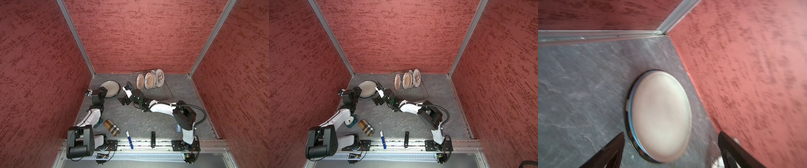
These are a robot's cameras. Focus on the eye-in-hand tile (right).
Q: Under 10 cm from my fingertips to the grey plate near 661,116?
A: no
